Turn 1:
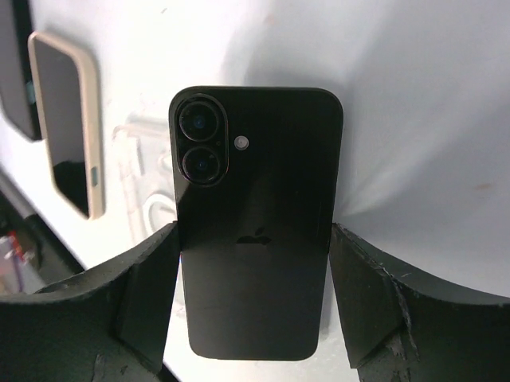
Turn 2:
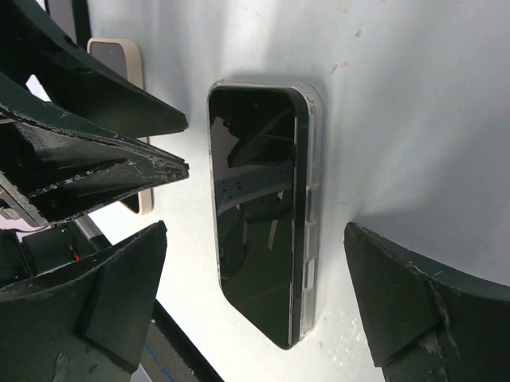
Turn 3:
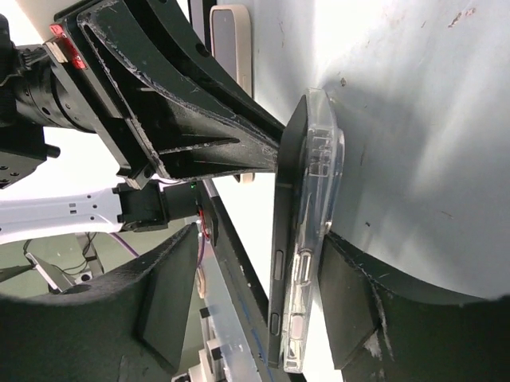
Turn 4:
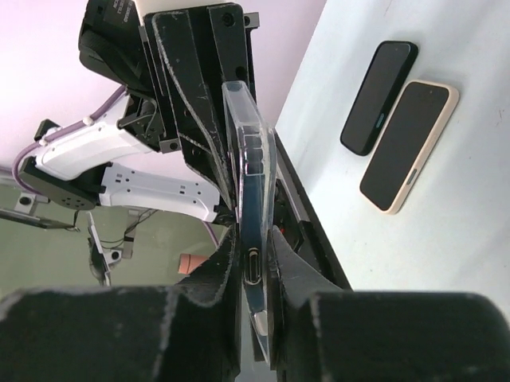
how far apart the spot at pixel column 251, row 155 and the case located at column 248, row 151 0.2 cm.
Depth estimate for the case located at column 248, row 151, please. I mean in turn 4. 11.5 cm.
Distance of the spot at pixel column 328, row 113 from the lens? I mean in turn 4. 55.1 cm.
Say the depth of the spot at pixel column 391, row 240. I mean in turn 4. 35.7 cm.
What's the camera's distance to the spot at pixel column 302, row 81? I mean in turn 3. 17.5 cm.
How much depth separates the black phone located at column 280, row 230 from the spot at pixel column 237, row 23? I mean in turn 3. 10.1 cm.
